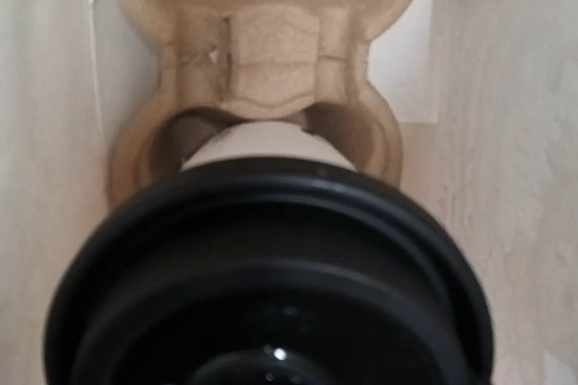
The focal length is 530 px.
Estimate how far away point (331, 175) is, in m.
0.08
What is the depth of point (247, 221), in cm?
7.5
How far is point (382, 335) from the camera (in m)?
0.07
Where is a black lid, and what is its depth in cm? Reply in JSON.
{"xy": [250, 270], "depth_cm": 6.8}
